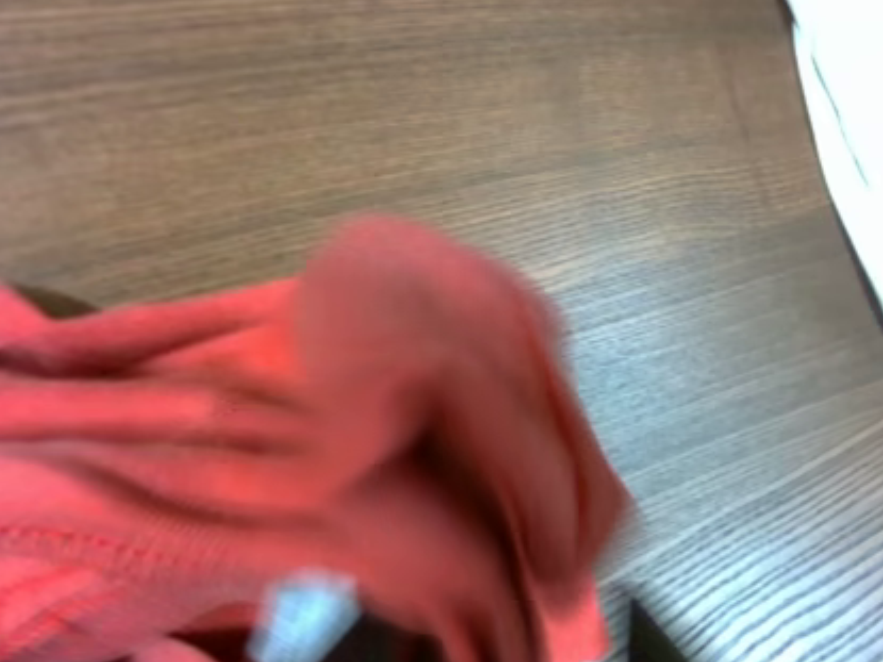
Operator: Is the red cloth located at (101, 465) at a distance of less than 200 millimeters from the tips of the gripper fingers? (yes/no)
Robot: yes
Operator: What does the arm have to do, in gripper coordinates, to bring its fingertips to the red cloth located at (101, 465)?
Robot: left by 115 millimeters / down by 36 millimeters / forward by 91 millimeters
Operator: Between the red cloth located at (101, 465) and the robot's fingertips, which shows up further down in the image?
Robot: the robot's fingertips
